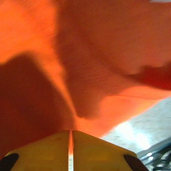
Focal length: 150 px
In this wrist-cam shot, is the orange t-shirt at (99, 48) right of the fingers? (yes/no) yes
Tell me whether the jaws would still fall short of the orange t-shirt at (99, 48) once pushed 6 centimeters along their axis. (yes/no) no
